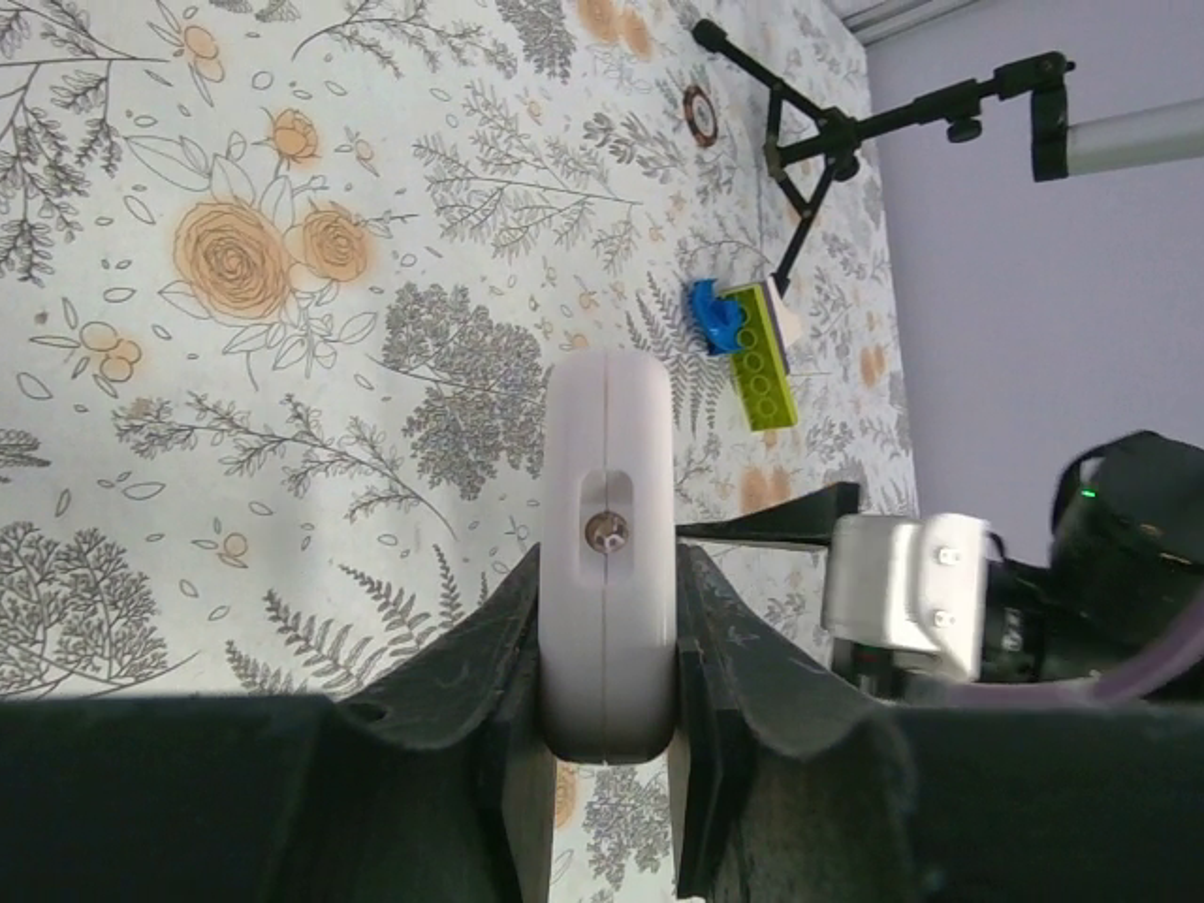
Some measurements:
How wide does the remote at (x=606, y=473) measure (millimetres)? 17 mm
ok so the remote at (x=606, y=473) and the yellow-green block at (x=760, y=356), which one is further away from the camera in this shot the yellow-green block
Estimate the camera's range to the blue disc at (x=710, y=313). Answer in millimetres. 497 mm
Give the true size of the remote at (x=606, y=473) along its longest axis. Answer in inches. 2.1 in
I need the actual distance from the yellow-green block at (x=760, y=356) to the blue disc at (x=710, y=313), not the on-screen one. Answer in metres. 0.050 m
